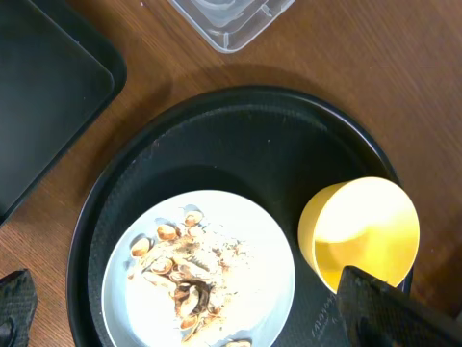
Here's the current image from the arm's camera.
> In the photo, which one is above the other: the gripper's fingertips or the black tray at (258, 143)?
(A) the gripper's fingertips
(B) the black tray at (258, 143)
(B)
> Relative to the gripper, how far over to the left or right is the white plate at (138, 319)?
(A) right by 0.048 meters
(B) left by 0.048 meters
(B)
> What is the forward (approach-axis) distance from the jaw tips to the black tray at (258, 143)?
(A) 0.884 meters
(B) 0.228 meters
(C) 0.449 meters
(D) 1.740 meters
(B)
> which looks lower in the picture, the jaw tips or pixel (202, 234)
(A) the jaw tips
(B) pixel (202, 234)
(A)
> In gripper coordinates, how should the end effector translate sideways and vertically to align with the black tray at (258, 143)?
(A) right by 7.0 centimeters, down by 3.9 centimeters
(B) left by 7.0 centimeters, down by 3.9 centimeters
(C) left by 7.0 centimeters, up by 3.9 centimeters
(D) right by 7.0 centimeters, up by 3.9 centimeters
(A)
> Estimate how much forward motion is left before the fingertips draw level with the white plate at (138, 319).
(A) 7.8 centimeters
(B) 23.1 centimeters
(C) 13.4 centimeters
(C)
